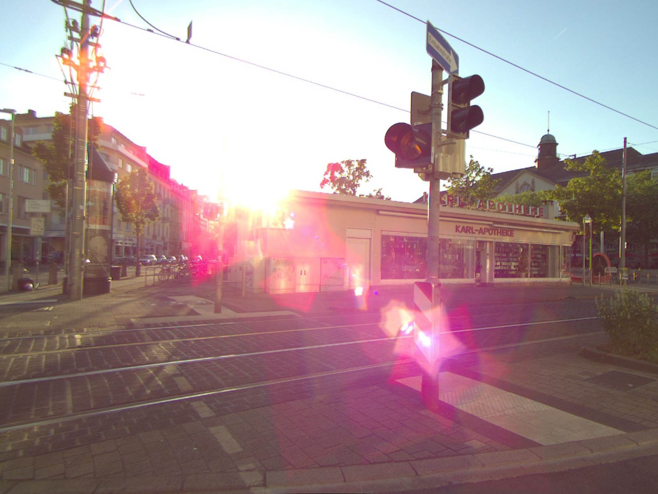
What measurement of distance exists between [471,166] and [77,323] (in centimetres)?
3166

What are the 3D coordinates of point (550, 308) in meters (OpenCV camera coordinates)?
(6.91, 1.84, 12.55)

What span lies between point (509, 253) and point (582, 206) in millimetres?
38279

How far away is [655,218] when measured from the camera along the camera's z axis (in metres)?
49.7

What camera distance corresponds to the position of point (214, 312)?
9877 mm

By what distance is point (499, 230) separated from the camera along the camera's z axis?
23.4 metres

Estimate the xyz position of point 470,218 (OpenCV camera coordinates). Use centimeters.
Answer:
(767, -147, 2189)

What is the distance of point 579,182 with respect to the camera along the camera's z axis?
3093 cm

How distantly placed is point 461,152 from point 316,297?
407 inches

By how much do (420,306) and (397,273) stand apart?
1739 cm

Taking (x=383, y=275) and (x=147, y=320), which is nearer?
(x=147, y=320)

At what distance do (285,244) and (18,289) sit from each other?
409 inches

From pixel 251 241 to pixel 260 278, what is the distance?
204 cm

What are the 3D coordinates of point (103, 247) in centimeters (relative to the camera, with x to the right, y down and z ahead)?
(-837, 0, 1506)

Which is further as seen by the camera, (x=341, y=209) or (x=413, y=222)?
(x=413, y=222)

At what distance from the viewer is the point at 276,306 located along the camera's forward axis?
11.5m

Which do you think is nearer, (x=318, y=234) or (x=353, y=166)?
(x=318, y=234)

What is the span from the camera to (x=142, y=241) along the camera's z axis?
76.5 metres

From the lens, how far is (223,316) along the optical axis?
9.70m

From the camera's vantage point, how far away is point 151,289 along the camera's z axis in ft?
51.1

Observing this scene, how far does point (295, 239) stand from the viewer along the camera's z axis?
16.7m

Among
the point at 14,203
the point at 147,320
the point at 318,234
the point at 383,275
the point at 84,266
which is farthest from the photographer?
the point at 14,203

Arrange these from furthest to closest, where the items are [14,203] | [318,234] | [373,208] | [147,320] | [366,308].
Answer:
[14,203]
[373,208]
[318,234]
[366,308]
[147,320]
